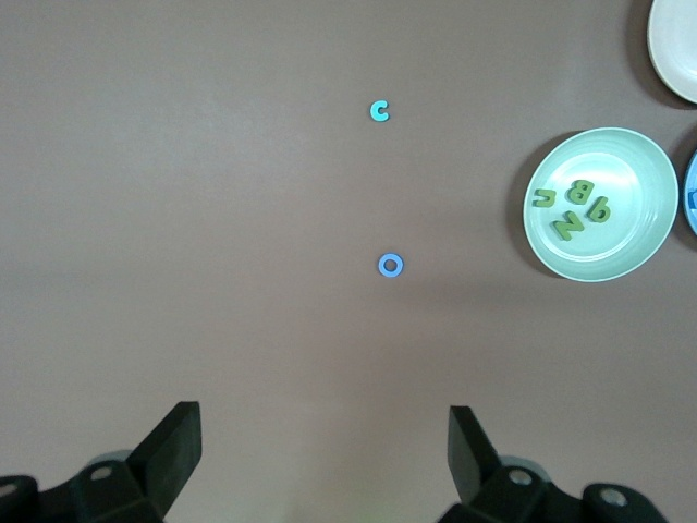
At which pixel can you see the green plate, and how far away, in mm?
(632,240), 564 mm

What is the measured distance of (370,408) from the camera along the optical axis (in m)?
0.632

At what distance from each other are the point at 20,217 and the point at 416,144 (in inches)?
21.63

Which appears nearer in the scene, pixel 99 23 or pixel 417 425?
pixel 99 23

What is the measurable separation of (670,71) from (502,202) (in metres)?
0.251

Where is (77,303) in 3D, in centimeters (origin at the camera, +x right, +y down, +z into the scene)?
(-39.3, 5.3, 60.1)

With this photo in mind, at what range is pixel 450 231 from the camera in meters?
0.575

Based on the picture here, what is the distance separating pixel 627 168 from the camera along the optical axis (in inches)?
21.58

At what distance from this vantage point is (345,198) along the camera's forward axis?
0.567m

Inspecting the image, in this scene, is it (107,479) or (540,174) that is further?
(540,174)

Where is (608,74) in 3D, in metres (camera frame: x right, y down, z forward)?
(0.326, -0.244, 0.532)

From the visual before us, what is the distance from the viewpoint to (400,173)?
0.560 meters

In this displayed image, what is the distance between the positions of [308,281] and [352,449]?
27.3cm

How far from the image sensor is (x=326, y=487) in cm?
66.1

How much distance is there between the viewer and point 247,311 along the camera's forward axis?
0.602m

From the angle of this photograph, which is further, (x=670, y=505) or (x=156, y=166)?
(x=670, y=505)

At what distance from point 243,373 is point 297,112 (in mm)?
375

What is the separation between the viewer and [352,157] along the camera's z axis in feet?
1.823
